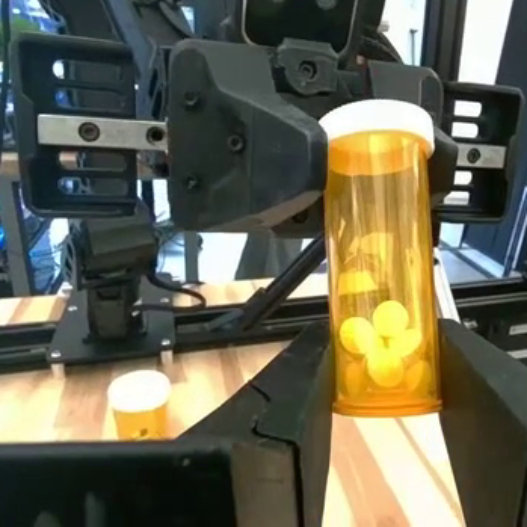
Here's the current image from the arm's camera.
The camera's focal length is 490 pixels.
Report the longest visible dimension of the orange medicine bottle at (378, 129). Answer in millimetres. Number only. 61
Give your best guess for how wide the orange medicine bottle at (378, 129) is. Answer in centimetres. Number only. 2.1
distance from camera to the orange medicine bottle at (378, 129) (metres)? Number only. 0.097
